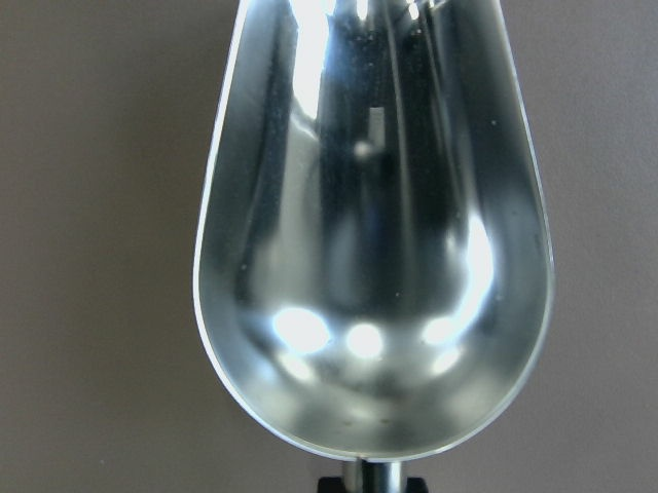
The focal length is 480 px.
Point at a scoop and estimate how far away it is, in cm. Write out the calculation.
Pixel: (373, 261)
Endpoints: (196, 246), (550, 246)
Span in pixels = 550 − 196 = 354 px
Actual span ≈ 11.0 cm
Depth = focal length × actual span / span in pixels = 480 × 11.0 / 354 = 14.9 cm
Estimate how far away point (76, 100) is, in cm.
17.4
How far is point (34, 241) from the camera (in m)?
0.18
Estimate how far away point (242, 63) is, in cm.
14.1
